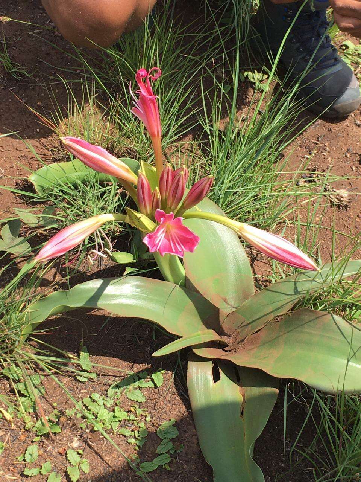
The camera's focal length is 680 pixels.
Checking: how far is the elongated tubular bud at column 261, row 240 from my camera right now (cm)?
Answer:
91.0 cm
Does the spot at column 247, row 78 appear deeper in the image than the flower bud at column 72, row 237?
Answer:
yes
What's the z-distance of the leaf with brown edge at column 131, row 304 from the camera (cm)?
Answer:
102.4 cm
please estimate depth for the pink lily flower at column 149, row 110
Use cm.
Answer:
96.2 cm
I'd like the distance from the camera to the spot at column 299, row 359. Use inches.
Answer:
38.6 in
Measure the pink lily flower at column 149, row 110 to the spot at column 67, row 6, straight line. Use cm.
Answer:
24.9 cm
